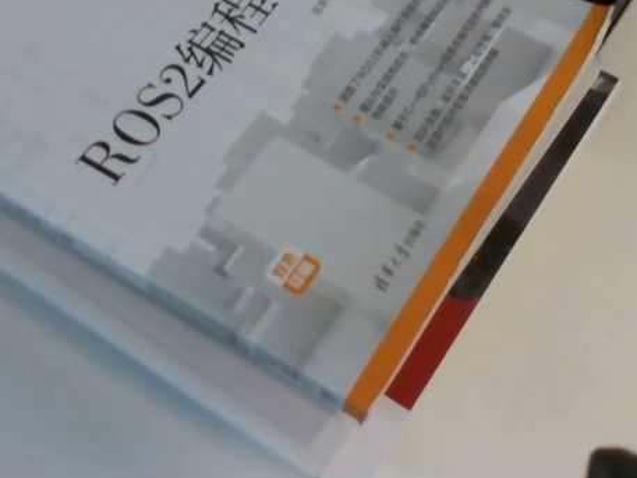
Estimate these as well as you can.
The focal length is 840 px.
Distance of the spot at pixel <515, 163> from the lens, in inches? approx. 12.0 inches
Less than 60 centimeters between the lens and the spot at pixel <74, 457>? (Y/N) Y
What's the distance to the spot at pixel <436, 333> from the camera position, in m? approx. 0.306 meters
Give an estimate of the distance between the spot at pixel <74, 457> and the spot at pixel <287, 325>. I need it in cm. approx. 10.3 centimeters
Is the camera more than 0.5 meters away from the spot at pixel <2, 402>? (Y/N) N
